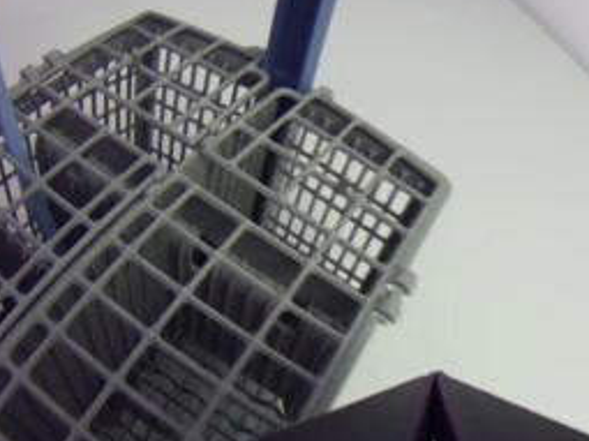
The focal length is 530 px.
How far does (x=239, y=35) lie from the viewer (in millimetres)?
423

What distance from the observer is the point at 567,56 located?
1.877 ft

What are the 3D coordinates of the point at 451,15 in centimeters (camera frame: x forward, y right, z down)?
(55.1, 16.8, -23.9)

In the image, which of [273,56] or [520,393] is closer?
[273,56]

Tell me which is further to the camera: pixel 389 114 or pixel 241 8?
pixel 241 8

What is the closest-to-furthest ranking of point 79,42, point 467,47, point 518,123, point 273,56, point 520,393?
point 273,56, point 520,393, point 79,42, point 518,123, point 467,47

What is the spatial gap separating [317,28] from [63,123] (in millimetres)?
92

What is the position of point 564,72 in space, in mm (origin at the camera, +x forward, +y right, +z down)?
(539, 306, -180)

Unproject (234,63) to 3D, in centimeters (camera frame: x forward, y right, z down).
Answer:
(19.6, -2.5, -6.0)

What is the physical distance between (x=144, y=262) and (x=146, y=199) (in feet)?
0.057

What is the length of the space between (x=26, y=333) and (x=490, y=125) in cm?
40.0

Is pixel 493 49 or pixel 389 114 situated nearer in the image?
pixel 389 114

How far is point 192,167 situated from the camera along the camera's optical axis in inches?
6.14

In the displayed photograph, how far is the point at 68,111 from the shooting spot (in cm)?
16.3

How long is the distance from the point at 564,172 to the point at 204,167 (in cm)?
36.0

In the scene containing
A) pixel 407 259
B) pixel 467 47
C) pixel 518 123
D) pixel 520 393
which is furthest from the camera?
pixel 467 47

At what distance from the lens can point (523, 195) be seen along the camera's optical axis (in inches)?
14.84

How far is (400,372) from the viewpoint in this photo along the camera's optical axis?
10.36 inches

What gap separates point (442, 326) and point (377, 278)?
0.511 ft

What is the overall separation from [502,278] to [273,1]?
1.089ft

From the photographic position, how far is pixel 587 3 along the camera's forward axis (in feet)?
1.798

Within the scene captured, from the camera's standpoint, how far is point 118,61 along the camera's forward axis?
0.185m

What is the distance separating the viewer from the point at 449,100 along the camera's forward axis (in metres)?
0.432
